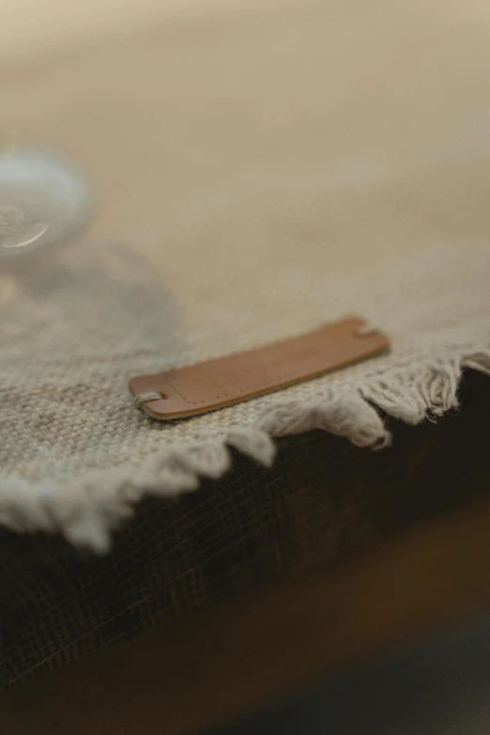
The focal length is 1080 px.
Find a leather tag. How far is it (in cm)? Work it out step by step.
Pixel: (255, 371)
Edges: (139, 403), (383, 335)
Apparent size = √((383 − 139)² + (403 − 335)²) = 253 px
Real size ≈ 5.6 cm
Depth = focal length × real size ÷ apparent size = 1080 × 5.6 ÷ 253 = 23.9 cm
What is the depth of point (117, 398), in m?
0.237
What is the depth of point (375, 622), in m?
0.246
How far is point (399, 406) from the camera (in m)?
0.220
